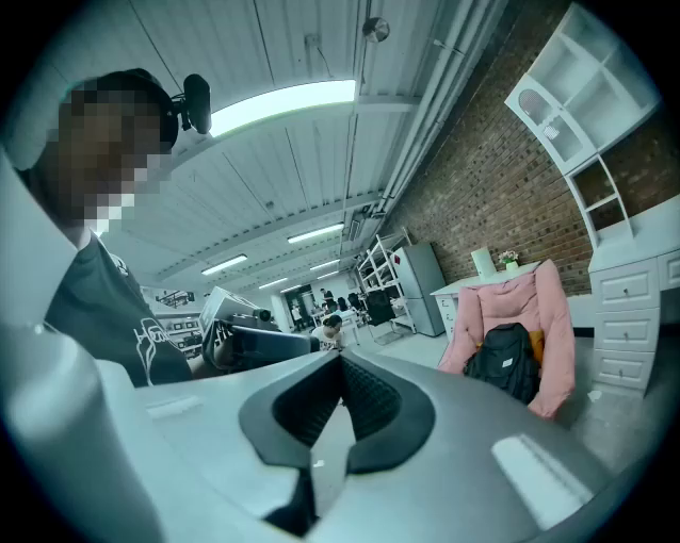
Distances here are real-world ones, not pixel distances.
what is distance between the spot at pixel (x=260, y=288) and the spot at pixel (x=409, y=218)
4.6m.

What depth would a depth sensor at the camera report for the spot at pixel (x=382, y=130)?
1.7m.

how far between the spot at pixel (x=382, y=130) and the spot at pixel (x=395, y=263)
2.1m.

What depth does the camera see the spot at pixel (x=260, y=288) at?
4.8m.

